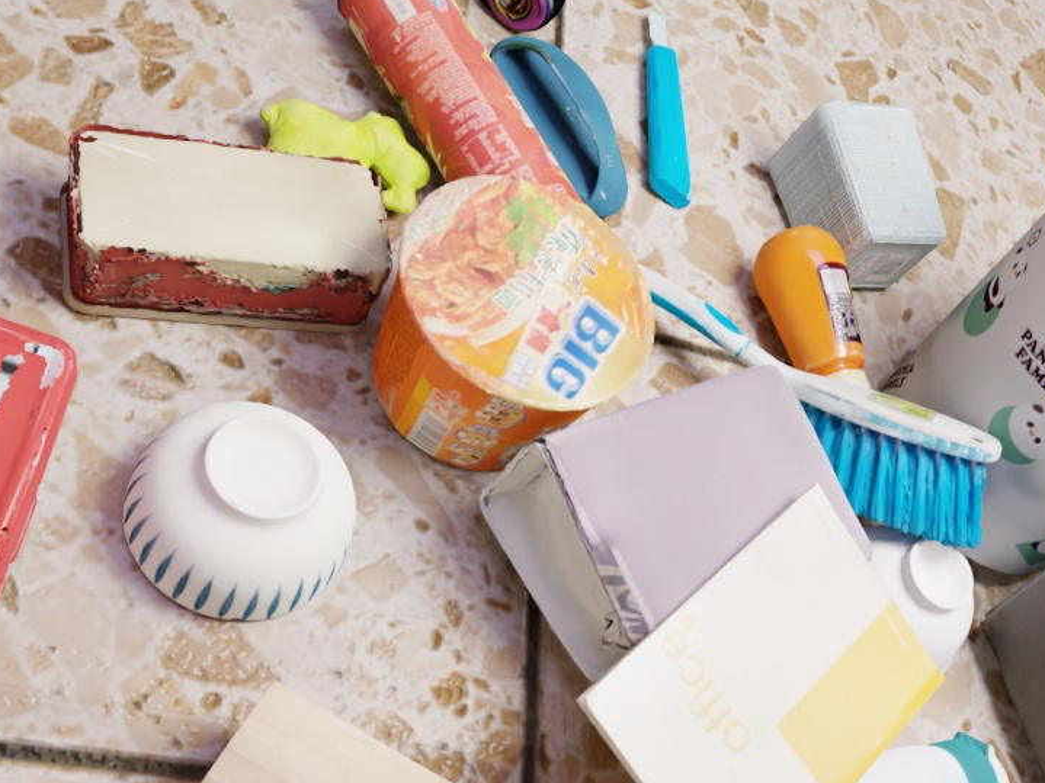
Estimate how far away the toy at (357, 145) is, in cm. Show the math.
Endpoints: (273, 104), (426, 185)
Real span ~ 10.8 cm
Span in pixels = sqrt((426 - 273)**2 + (185 - 104)**2) = 173 px
Focal length ~ 1330 px
Distance from the camera = focal length * real span / span in pixels = 1330 * 10.8 / 173 = 83.0 cm
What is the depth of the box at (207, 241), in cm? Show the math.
Endpoints: (63, 218), (387, 241)
Real span ~ 18.1 cm
Span in pixels = sqrt((387 - 63)**2 + (241 - 218)**2) = 325 px
Distance from the camera = focal length * real span / span in pixels = 1330 * 18.1 / 325 = 74.1 cm
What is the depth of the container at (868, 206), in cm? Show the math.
Endpoints: (826, 103), (889, 287)
Real span ~ 14.6 cm
Span in pixels = sqrt((889 - 826)**2 + (287 - 103)**2) = 194 px
Distance from the camera = focal length * real span / span in pixels = 1330 * 14.6 / 194 = 100.1 cm
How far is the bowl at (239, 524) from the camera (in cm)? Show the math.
Endpoints: (121, 511), (357, 511)
Real span ~ 12.2 cm
Span in pixels = 357 - 121 = 236 px
Distance from the camera = focal length * real span / span in pixels = 1330 * 12.2 / 236 = 68.8 cm
